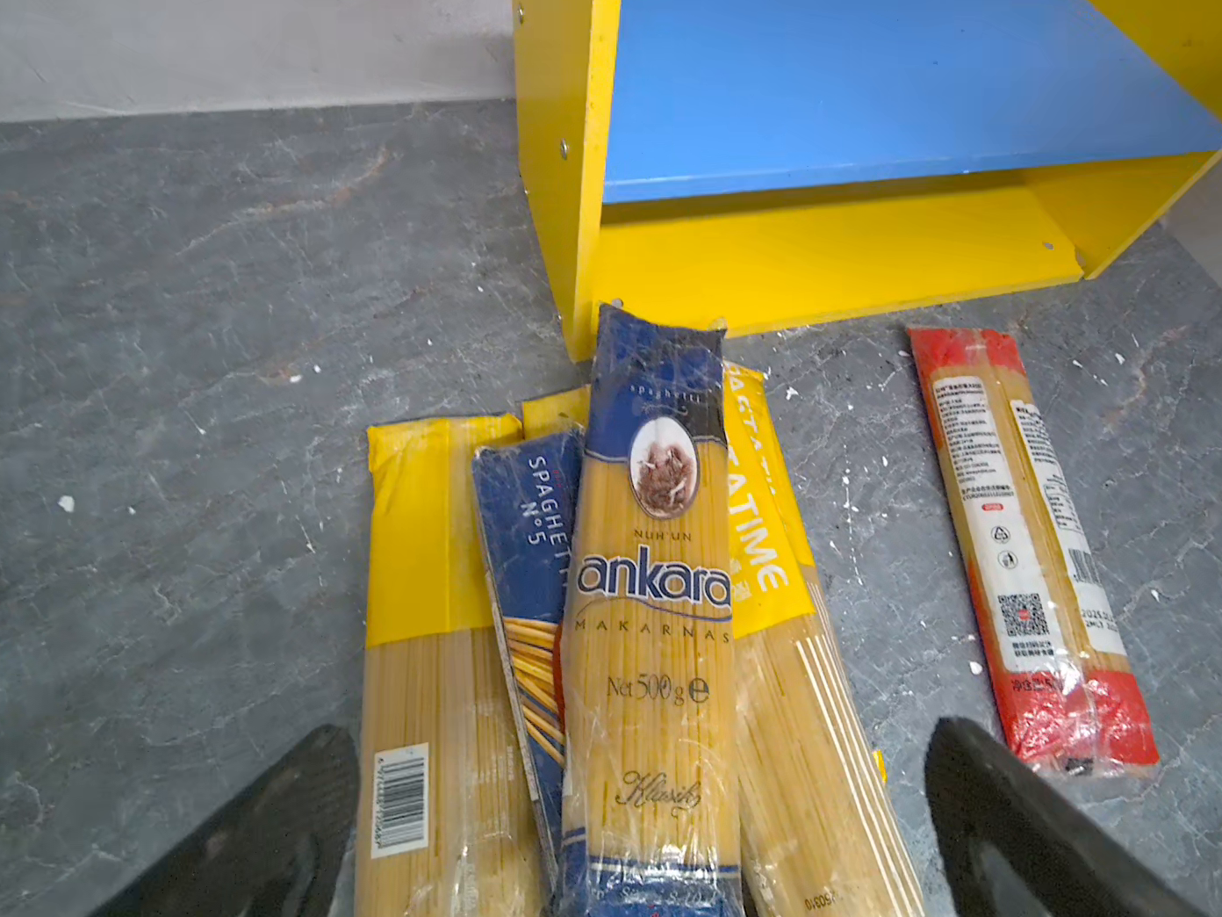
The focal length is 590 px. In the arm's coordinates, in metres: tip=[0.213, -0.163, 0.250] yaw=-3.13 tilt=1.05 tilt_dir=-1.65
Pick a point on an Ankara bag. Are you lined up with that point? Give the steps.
Ankara bag: at (650, 622)
Where the gripper would land if lowered vertically: (578, 810)
Offset right in the picture: about 0.029 m
Offset up in the picture: about 0.068 m
Picture right, in the arm's axes = (cos(yaw), sin(yaw)) = (cos(-3.13), sin(-3.13)) = (-1.000, -0.012)
Picture up, in the arm's axes = (-sin(yaw), cos(yaw)) = (0.012, -1.000)
Move = offset right * picture right + offset up * picture up = 0.029 * (-1.000, -0.012) + 0.068 * (0.012, -1.000) = (-0.028, -0.068) m
Goal = tip + move = (0.213, -0.163) + (-0.028, -0.068) = (0.185, -0.231) m
Distance to move = sqrt((-0.028)^2 + (-0.068)^2) = 0.074 m
Lined up (within 0.02 m)? 0.074 >= 0.02, so no
